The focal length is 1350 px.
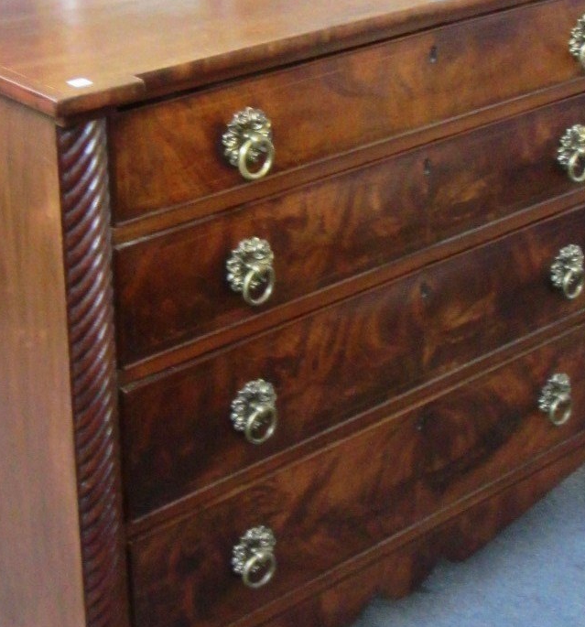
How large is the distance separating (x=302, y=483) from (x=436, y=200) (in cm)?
42

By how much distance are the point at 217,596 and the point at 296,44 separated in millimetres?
714

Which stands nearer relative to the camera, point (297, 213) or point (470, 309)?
point (297, 213)

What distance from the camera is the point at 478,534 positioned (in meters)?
2.15

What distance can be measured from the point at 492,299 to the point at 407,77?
418 millimetres

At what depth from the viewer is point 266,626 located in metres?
1.84

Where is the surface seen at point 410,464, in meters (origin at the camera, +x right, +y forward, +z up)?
(0.17, 1.96, -0.22)

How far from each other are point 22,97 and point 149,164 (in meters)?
0.16

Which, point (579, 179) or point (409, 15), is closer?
point (409, 15)

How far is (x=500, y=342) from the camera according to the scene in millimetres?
2034

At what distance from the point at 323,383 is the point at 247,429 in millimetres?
148

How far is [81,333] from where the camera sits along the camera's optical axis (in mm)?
1449

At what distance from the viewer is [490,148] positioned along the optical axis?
187 cm

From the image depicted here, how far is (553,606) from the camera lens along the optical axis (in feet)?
7.31

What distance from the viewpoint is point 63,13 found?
5.33 ft

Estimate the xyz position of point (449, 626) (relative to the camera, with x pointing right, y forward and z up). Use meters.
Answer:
(0.26, 2.18, -0.51)

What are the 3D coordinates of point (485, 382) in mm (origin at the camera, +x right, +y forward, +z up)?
(292, 2035, -104)

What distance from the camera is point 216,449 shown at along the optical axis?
1.66 metres

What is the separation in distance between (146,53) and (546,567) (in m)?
1.27

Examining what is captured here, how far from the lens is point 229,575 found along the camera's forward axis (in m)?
1.75

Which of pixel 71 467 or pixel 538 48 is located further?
pixel 538 48
